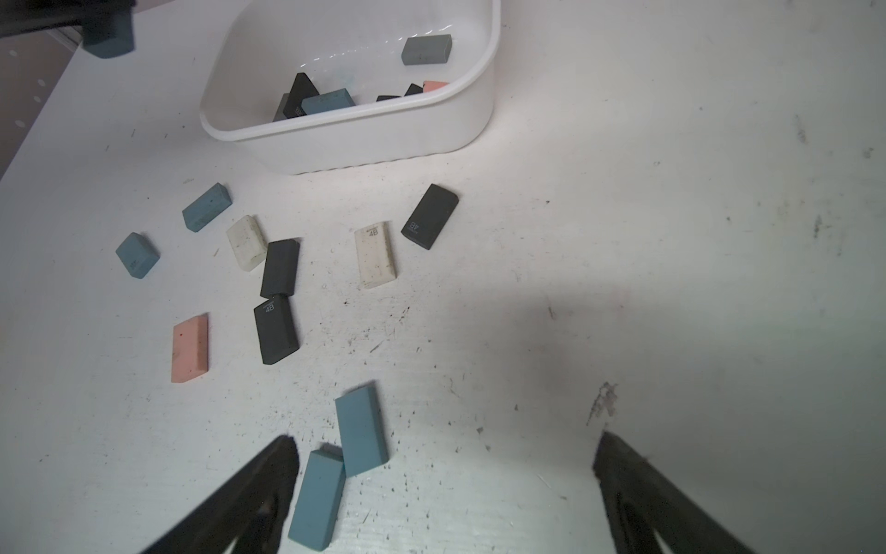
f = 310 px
Turn the image upside down: which of the pink eraser near column 192, row 331 or the black eraser near column 429, row 218 would now appear higher?
A) the black eraser
B) the pink eraser
Answer: B)
Reading the image from left to right, which do you come to first, the pink eraser near column 192, row 331 or the black eraser near column 429, row 218?
A) the pink eraser
B) the black eraser
Answer: A)
To grab the pink eraser near column 192, row 331, should the gripper head left or right in the camera's view?
A) right
B) left
Answer: B)
